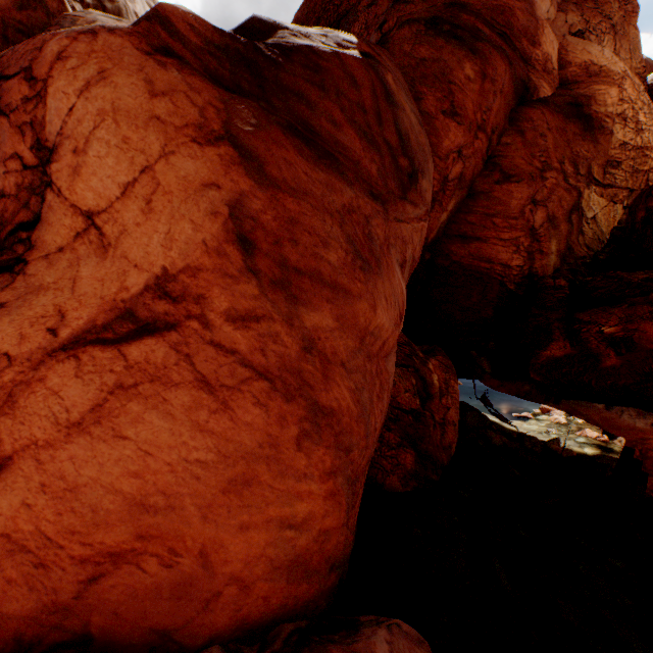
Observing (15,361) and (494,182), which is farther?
(494,182)

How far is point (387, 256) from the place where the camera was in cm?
966

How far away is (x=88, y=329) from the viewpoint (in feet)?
20.1

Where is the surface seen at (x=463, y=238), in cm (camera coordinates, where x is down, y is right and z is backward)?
(-476, 741, -1762)

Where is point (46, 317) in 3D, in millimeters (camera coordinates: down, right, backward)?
(-161, -5214, -6078)

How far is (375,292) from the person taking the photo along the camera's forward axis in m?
8.50

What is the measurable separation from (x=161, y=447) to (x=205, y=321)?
8.03ft

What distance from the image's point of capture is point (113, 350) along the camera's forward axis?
6090 mm

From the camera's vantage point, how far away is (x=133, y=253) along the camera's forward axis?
6.53 m

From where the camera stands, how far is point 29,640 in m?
5.65

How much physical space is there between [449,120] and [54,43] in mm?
14439

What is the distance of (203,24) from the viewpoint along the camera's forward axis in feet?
27.0

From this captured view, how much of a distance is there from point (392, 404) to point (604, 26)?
28661 mm

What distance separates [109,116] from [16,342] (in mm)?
4760

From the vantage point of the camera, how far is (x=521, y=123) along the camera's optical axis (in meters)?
16.4

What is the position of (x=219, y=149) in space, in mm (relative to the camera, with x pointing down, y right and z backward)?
(-3776, -2274, -6965)

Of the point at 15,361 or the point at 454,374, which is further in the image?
the point at 454,374

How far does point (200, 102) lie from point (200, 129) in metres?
0.73

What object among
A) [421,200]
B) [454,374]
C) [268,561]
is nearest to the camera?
[268,561]

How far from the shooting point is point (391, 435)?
13805 millimetres

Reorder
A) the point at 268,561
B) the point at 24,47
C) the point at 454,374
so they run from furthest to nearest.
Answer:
1. the point at 454,374
2. the point at 24,47
3. the point at 268,561

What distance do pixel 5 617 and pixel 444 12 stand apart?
82.0 ft
